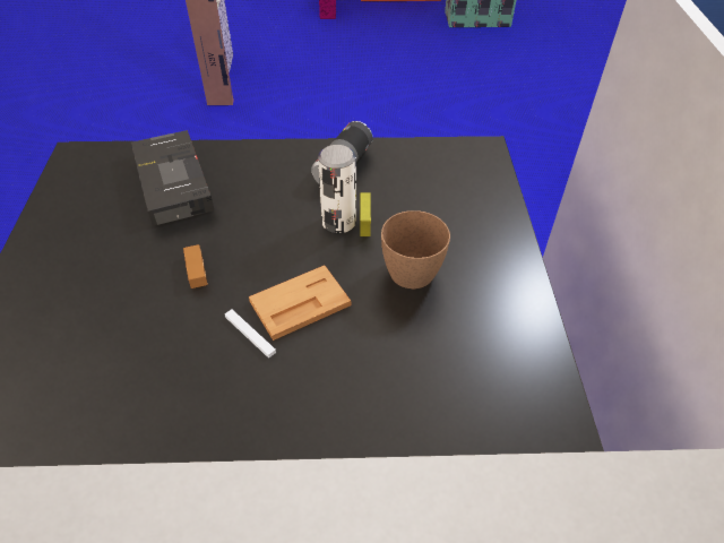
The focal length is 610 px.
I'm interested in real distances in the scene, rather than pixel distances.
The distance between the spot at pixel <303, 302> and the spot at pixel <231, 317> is 9.9 cm.
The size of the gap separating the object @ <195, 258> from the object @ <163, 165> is 8.5 cm.
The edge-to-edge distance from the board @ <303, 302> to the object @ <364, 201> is 8.7 cm.
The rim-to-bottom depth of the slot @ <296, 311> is 0.6 cm.
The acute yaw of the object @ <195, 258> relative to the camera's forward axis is 18 deg.
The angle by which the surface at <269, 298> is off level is 0 deg.
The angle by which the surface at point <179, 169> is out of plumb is 90 deg.
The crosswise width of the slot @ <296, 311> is 2.0 cm.
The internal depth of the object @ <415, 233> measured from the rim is 7.1 cm.
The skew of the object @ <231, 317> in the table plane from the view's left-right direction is 45 deg.
